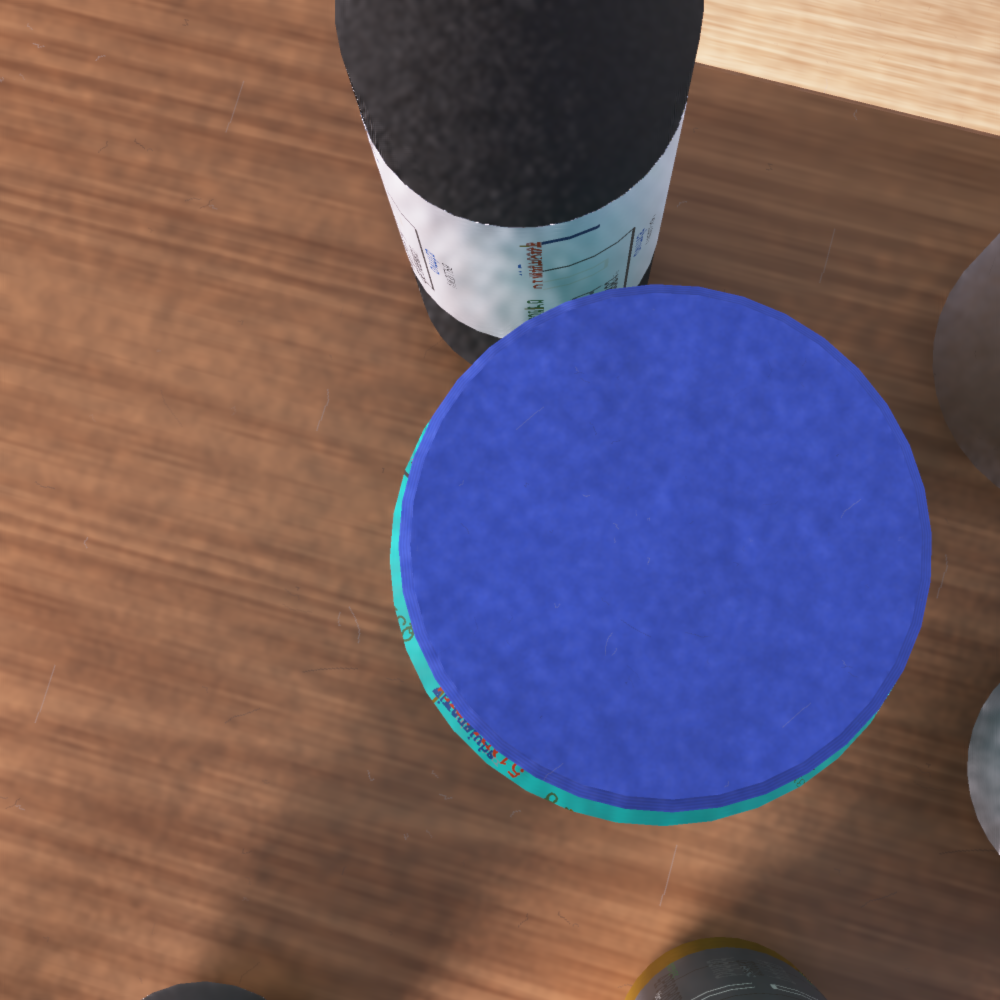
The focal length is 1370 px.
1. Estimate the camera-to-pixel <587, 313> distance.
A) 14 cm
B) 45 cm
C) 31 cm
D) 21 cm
D
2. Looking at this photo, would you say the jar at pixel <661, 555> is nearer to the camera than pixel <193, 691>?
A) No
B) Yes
B
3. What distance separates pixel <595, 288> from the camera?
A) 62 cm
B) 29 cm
B
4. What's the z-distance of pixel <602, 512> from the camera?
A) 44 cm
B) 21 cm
B
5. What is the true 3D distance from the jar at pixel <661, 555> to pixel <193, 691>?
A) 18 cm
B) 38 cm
A
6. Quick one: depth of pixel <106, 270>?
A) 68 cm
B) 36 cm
B
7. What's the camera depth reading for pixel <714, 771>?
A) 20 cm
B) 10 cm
A
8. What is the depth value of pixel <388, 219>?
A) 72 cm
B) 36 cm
B
